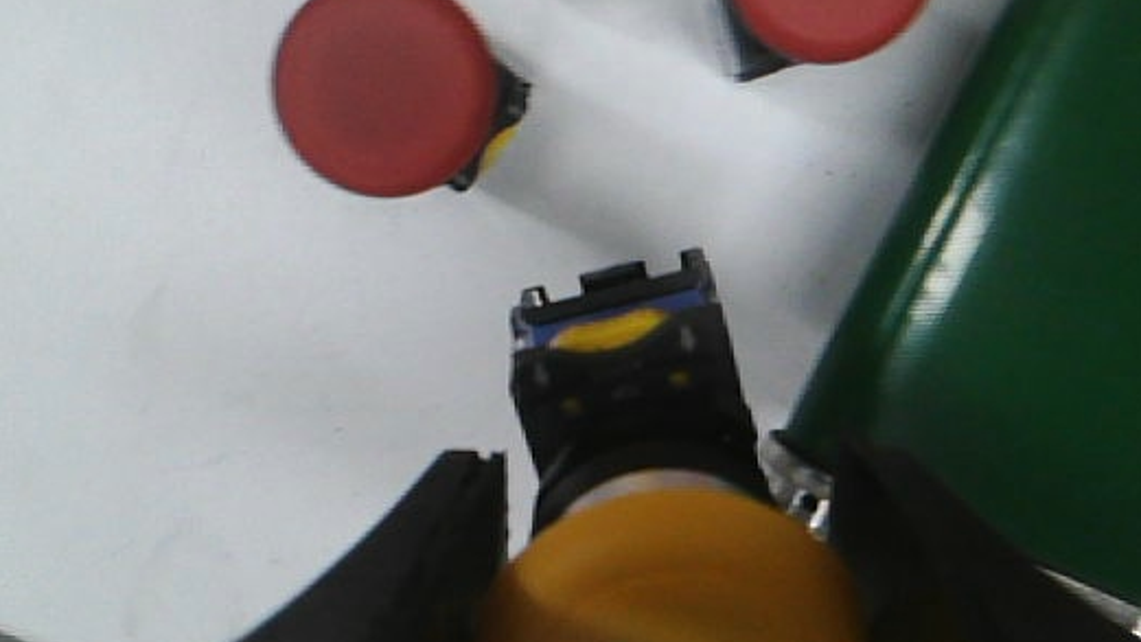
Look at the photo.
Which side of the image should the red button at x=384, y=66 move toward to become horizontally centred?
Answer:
right
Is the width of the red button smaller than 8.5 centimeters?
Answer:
yes
